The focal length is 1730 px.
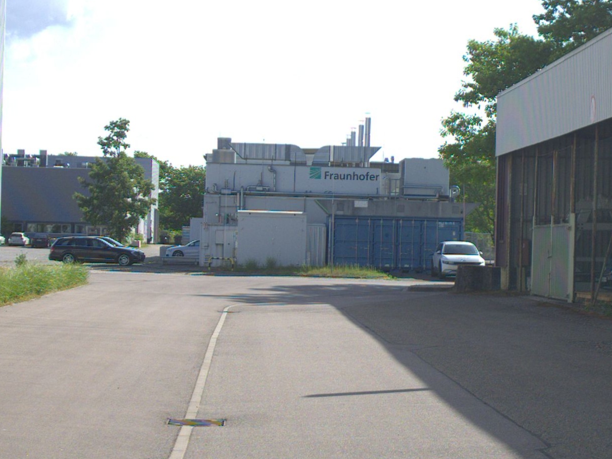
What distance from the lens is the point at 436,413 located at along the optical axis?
1529 centimetres

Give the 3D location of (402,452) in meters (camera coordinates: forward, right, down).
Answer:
(12.47, 0.70, 1.60)

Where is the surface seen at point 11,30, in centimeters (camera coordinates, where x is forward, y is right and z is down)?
(4807, -818, -550)

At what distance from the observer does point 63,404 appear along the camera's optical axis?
1562cm

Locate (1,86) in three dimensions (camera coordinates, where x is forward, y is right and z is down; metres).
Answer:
(46.65, -8.22, -3.84)

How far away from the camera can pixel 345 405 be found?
16.2 m

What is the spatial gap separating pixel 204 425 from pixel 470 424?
2.28 meters

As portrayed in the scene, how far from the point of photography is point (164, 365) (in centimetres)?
2072

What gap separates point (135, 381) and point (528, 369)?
4.79 m

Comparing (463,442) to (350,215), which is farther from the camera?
(350,215)

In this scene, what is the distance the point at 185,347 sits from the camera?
23.9m

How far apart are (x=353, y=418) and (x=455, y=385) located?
3.27m

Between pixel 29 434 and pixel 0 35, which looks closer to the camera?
pixel 29 434

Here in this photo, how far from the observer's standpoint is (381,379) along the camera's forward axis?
18833 mm

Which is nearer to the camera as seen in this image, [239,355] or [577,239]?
[239,355]

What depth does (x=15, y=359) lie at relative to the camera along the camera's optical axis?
20369mm

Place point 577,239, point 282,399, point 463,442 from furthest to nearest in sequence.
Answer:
point 577,239 → point 282,399 → point 463,442

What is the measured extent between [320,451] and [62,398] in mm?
4193

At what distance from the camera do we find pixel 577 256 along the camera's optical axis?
40.9 m

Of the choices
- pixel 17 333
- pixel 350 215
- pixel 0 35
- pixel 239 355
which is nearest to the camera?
pixel 239 355

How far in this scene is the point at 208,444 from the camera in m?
13.3

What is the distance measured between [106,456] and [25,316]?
57.8 feet

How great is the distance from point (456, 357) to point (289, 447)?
30.9 feet
